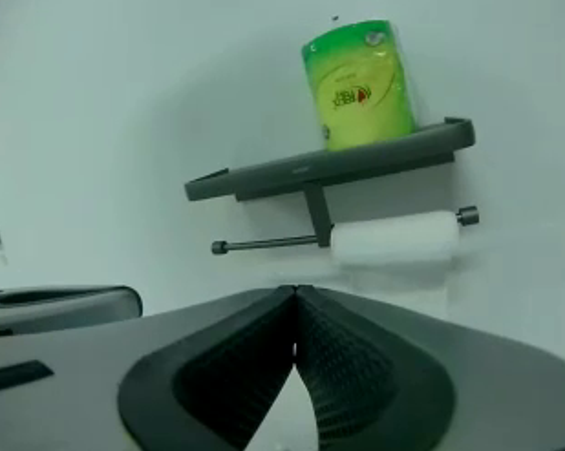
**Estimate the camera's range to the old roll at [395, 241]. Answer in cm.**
23.4 cm

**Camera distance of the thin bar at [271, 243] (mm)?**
311 mm

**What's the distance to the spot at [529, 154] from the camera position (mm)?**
222 mm

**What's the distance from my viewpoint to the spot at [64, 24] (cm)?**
42.6 cm

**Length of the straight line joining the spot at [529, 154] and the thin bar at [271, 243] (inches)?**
11.6 in

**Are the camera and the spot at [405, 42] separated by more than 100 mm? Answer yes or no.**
Yes

